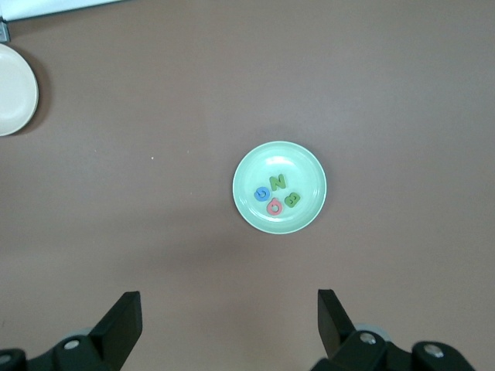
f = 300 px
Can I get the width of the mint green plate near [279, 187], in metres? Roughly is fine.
0.20m.
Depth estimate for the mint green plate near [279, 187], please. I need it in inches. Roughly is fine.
26in.
